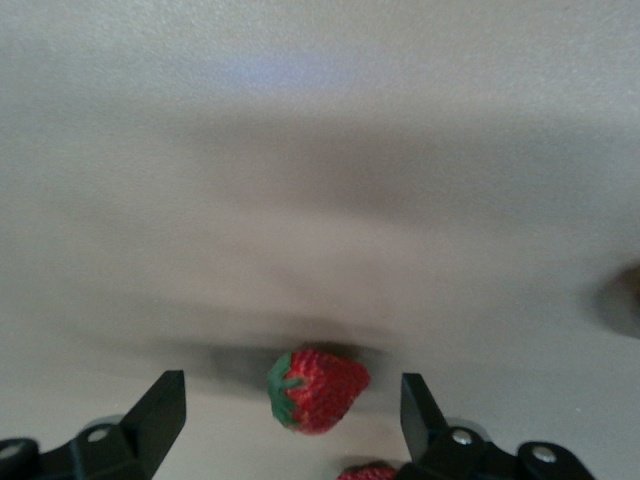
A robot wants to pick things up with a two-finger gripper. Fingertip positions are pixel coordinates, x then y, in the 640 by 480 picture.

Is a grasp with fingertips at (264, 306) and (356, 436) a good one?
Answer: Yes

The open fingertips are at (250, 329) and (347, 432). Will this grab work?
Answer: Yes

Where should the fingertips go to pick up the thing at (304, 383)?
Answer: [[242, 368], [392, 384]]

